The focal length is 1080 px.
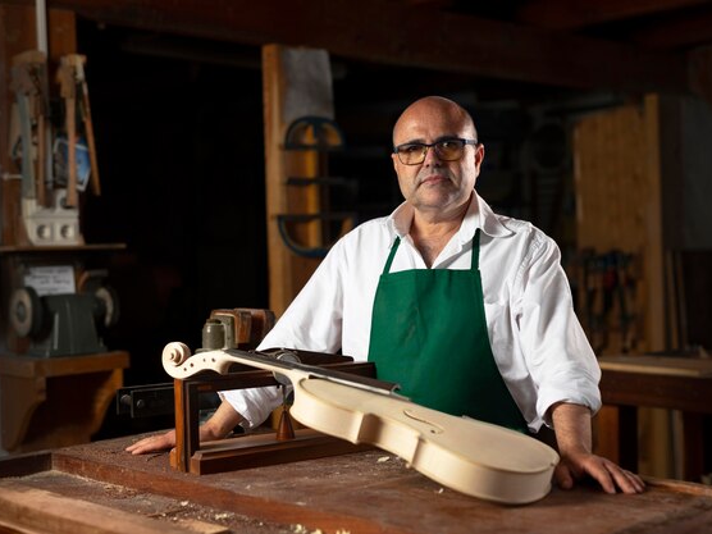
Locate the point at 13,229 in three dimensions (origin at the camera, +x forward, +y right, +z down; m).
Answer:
(4.54, -1.43, -0.16)

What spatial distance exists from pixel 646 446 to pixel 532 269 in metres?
4.59

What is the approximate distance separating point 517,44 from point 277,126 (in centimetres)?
190

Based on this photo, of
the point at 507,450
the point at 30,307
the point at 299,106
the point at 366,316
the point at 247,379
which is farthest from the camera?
the point at 299,106

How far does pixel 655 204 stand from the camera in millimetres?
7406

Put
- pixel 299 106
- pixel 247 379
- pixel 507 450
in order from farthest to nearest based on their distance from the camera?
pixel 299 106, pixel 247 379, pixel 507 450

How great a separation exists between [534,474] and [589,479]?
12.0 inches

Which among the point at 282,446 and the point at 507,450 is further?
the point at 282,446

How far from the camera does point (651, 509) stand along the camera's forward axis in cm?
201

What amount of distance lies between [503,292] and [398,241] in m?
0.36

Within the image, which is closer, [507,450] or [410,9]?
[507,450]

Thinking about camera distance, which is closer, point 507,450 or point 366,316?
point 507,450

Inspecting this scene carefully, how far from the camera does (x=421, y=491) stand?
84.5 inches

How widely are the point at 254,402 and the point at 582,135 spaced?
550 cm

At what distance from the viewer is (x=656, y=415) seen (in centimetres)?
695

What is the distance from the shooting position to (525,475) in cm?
195

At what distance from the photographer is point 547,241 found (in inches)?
112

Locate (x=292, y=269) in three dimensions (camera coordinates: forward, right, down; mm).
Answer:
(5473, -321, 13)

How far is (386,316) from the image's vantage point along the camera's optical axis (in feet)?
9.54

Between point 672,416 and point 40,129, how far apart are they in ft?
14.7

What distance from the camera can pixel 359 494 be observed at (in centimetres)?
212

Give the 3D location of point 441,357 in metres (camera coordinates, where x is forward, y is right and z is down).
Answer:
(2.79, 0.22, 0.24)

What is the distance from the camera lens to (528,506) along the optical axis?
2.01 meters
